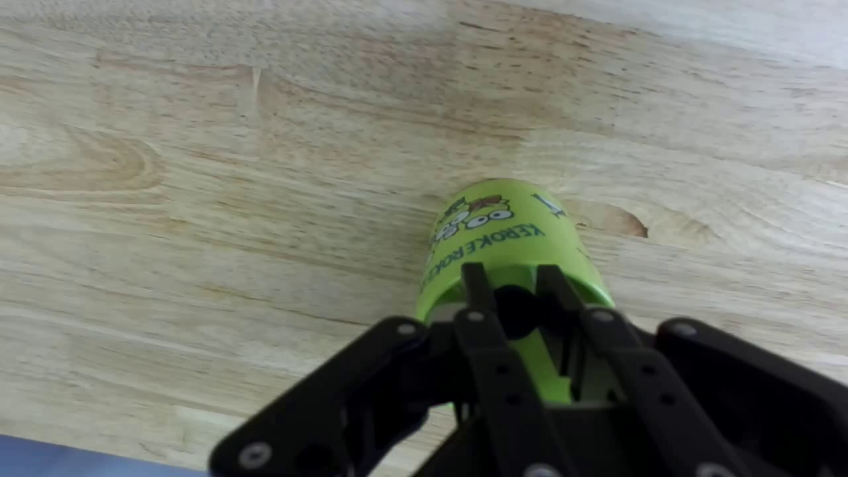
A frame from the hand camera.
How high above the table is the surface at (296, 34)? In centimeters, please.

It's 0.0 centimeters up.

